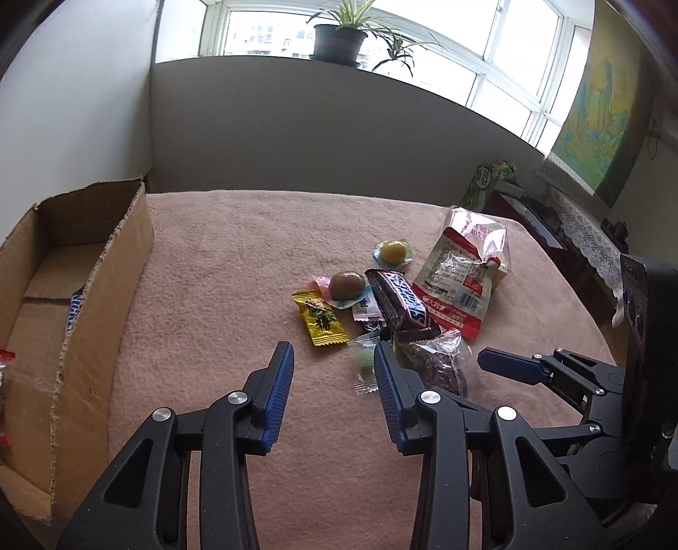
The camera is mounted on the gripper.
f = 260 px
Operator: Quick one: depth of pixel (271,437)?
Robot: Somewhere near 7.1 cm.
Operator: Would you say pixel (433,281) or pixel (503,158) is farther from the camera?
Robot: The farther one is pixel (503,158).
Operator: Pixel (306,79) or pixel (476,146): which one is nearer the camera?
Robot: Looks like pixel (306,79).
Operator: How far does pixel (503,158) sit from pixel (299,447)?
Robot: Around 114.2 cm.
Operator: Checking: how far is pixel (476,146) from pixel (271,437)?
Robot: Close to 102.3 cm.
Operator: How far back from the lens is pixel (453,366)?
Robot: Maybe 14.8 cm.
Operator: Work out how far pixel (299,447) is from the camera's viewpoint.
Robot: Somewhere near 12.3 cm.
